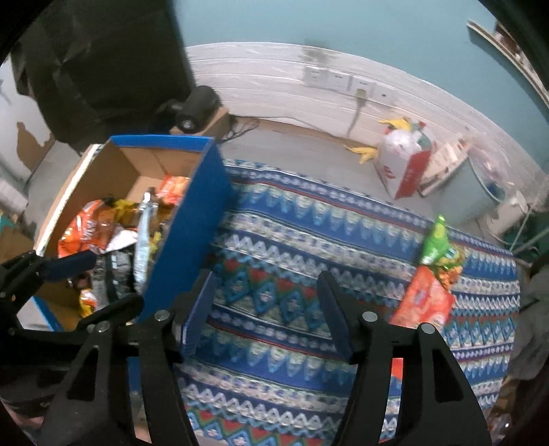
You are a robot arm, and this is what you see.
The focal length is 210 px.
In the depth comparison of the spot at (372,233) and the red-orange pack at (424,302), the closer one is the red-orange pack at (424,302).
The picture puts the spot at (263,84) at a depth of 727 mm.
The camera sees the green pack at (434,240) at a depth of 212 mm.
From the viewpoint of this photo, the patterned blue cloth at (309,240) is 283 mm away.
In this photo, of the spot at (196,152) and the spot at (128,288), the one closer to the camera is the spot at (128,288).
